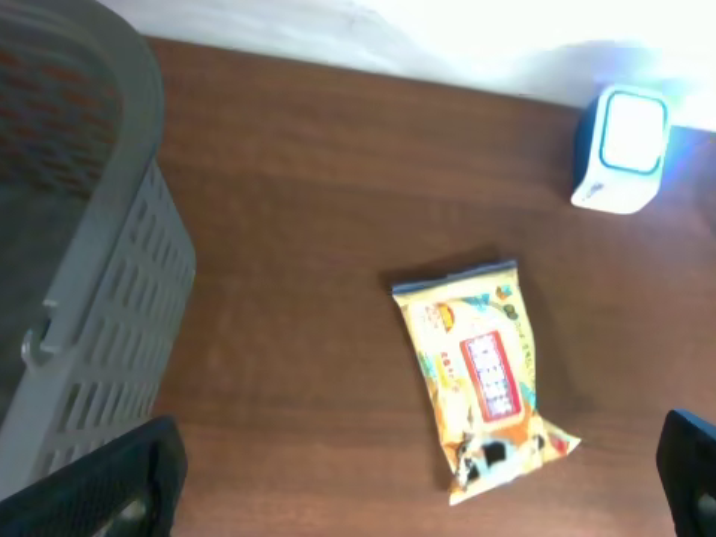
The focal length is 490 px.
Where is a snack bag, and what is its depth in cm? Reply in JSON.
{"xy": [464, 312], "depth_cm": 49.8}
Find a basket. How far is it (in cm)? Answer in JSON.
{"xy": [46, 218], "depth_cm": 46.8}
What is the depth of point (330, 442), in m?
0.476
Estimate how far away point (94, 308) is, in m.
0.221
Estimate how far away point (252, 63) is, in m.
0.568
